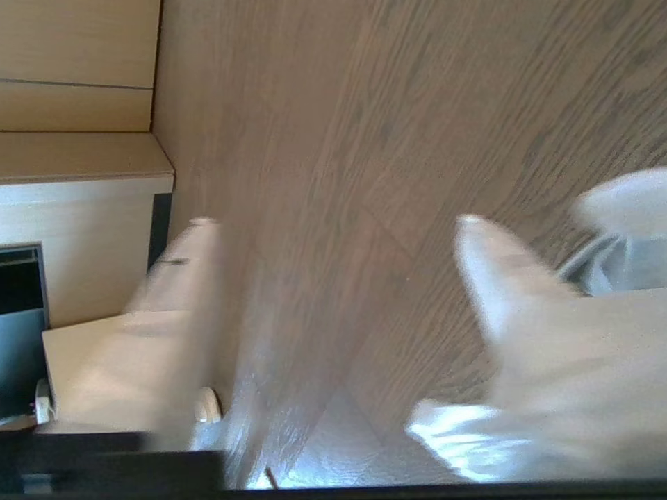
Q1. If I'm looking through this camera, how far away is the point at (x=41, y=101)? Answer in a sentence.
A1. In this image, the depth of the point at (x=41, y=101) is roughly 1.226 m.

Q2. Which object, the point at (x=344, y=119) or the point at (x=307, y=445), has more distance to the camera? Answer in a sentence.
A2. Between the point at (x=344, y=119) and the point at (x=307, y=445), the object deeper in the scene is the point at (x=307, y=445).

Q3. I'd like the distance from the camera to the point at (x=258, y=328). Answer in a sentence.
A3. Along the camera's viewing axis, the point at (x=258, y=328) is 1.064 m out.

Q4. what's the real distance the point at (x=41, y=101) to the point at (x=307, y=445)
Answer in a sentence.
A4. The distance from the point at (x=41, y=101) to the point at (x=307, y=445) is 1.180 m.

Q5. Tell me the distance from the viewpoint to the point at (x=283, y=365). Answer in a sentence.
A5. The estimated depth of the point at (x=283, y=365) from the camera is 0.984 m.

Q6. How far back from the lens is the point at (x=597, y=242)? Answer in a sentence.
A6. The point at (x=597, y=242) has a depth from the camera of 0.442 m.

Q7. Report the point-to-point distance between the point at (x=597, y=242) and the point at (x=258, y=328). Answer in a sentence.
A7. The straight-line distance between the point at (x=597, y=242) and the point at (x=258, y=328) is 0.781 m.

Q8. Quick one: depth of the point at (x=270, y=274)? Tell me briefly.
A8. The scene depth at the point at (x=270, y=274) is 0.976 m.

